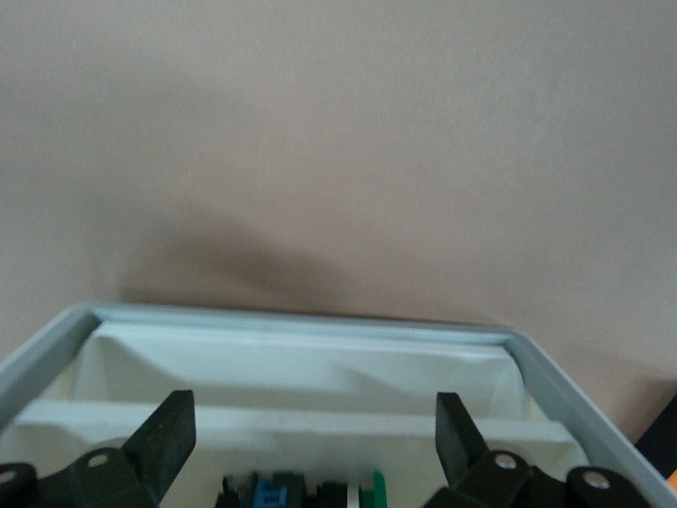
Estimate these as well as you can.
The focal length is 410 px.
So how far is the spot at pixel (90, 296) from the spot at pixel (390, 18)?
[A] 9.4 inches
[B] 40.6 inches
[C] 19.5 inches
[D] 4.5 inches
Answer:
A
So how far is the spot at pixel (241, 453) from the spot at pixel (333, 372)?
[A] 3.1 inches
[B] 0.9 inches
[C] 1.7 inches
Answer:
A
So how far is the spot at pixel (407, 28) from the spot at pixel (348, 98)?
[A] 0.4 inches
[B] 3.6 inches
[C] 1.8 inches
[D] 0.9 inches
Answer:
C
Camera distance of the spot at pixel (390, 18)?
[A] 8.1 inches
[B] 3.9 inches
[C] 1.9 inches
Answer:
A
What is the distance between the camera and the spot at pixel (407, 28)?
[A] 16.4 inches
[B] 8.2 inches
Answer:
B
